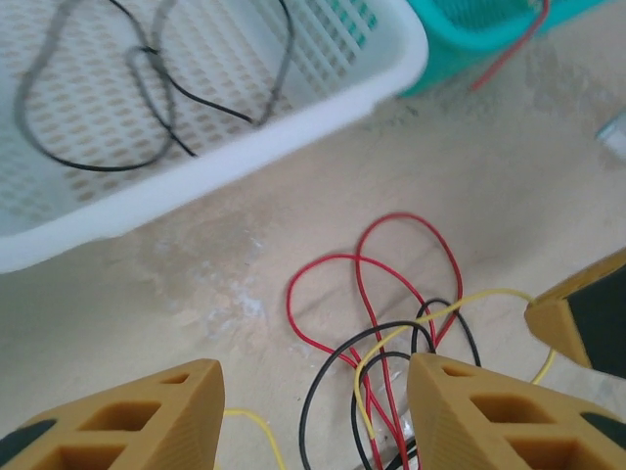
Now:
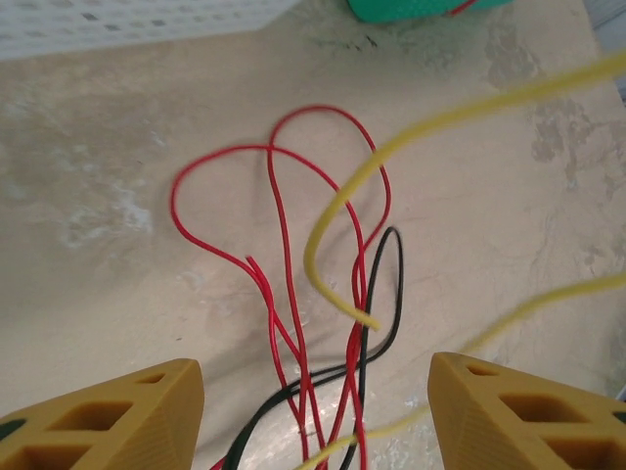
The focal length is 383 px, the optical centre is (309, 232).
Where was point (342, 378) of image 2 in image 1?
hidden
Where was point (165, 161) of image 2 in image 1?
[265, 258]
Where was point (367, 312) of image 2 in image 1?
hidden
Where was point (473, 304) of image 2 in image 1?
hidden
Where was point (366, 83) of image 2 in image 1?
[414, 149]
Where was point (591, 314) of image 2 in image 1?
out of view
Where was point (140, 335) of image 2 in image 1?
[270, 399]
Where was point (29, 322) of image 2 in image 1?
hidden
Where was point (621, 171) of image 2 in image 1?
out of view
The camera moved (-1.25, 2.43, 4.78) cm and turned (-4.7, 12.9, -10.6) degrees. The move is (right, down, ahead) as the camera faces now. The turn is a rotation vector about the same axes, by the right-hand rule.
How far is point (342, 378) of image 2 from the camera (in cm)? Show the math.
Match in image 1: hidden, so can't triangulate
Depth by eye ≈ 23.3 cm
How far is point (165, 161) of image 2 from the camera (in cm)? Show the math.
Match in image 1: (265, 258)
Lens distortion: small
Corrected for the turn = (265, 258) rotated by (4.7, -12.9, 10.6) degrees = (173, 210)
Parallax in y = 210 − 161 = 49 px
Pixels from centre = 210 − 232 = -22 px
Depth = (focal length × move down − pixels from centre × move ahead) ÷ parallax = (383 × 2.43 − (-22) × 4.78) ÷ 49 = (930.69 − (-105.16)) ÷ 49 = 1035.85 ÷ 49 = 21.1 cm
